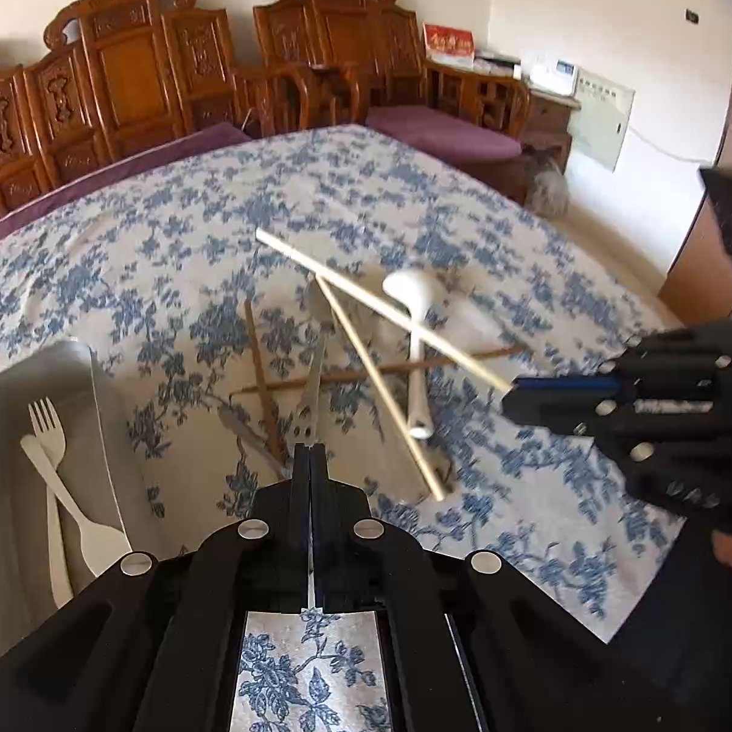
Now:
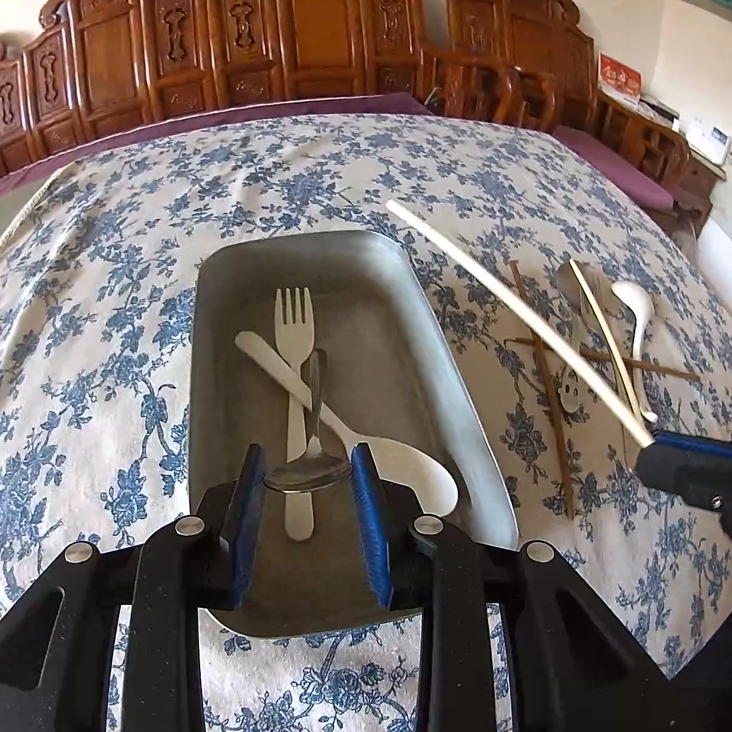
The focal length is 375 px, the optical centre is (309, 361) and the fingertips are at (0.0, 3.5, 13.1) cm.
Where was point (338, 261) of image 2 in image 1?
[59, 371]
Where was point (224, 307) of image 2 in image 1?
out of view
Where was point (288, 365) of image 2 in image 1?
[52, 464]
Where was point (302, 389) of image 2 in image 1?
[59, 485]
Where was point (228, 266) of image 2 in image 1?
out of view
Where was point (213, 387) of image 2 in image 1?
out of view
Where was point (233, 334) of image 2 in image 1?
[17, 441]
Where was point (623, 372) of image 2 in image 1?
[382, 385]
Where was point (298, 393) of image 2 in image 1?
[56, 490]
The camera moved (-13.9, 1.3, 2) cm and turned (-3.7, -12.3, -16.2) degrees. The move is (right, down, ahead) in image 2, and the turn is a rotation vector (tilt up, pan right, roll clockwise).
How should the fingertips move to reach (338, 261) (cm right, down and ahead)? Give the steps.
In image 1: (59, 371)
Lens distortion: too large to triangulate
Depth ≈ 23.6 cm
Right of the camera ≈ 1.9 cm
Down from the camera ≈ -6.5 cm
Offset = (right, down, depth) - fingertips = (1.9, -6.5, 23.6) - (0.0, 3.5, 13.1) = (1.9, -10.0, 10.5) cm
Between the fingers? no
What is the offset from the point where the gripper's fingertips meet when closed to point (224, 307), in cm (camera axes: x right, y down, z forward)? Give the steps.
In image 1: out of view, so can't triangulate
Depth ≈ 23.1 cm
Right of the camera ≈ -5.4 cm
Down from the camera ≈ -3.4 cm
Offset = (right, down, depth) - fingertips = (-5.4, -3.4, 23.1) - (0.0, 3.5, 13.1) = (-5.4, -6.9, 10.0) cm
Between the fingers? no
